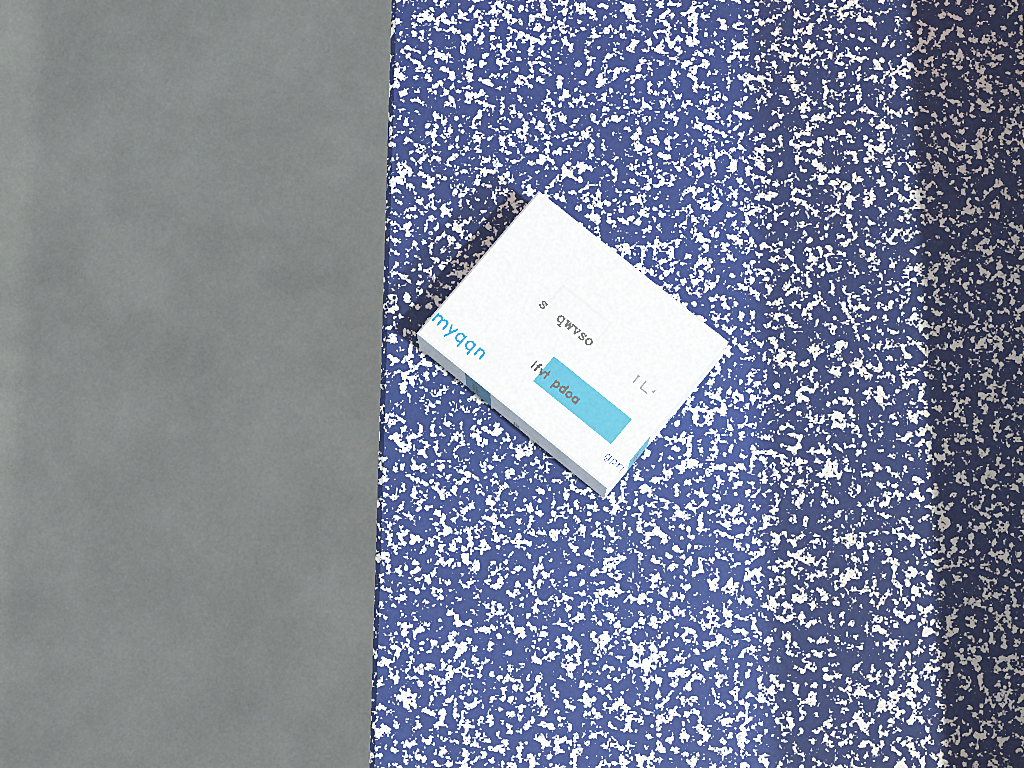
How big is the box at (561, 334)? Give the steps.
True size: about 8.9 cm
Endpoints: (476, 265), (667, 421)
Size in pixels = sqrt((667 - 476)^2 + (421 - 265)^2) = 247 px
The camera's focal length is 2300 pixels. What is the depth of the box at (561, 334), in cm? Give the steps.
Distance from the camera = focal length * true size / size in pixels = 2300 * 8.9 / 247 = 82.9 cm
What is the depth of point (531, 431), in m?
0.829
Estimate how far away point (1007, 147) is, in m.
0.866
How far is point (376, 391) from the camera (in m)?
1.539
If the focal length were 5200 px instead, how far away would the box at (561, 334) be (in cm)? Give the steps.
Distance from the camera = focal length * true size / size in pixels = 5200 * 8.9 / 247 = 187.4 cm
